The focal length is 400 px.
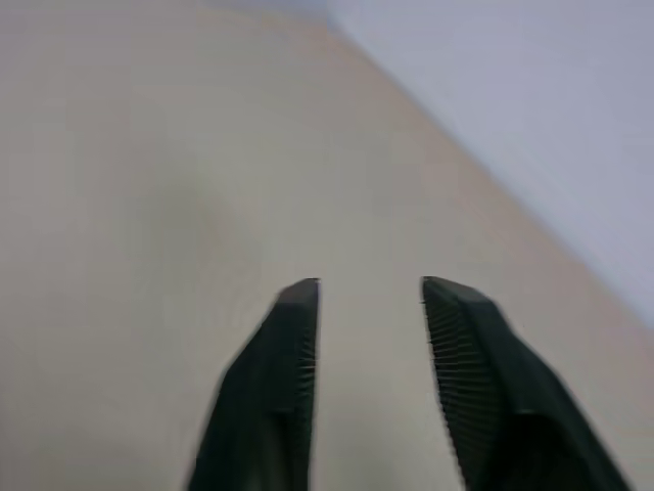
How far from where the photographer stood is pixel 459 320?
0.249 ft

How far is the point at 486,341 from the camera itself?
0.068 meters

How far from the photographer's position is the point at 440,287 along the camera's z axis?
0.089 metres

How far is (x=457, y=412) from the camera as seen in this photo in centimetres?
7.6

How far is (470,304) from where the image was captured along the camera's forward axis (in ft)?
0.251

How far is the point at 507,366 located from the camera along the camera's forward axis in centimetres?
6.4

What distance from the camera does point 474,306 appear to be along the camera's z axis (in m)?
0.076

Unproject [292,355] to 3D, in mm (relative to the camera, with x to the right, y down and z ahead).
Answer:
(-5, 18, 67)

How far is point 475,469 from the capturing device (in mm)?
70

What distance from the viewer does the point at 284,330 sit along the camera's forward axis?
7.2cm

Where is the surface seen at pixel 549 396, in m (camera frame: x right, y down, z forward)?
(0.035, 0.023, 0.062)
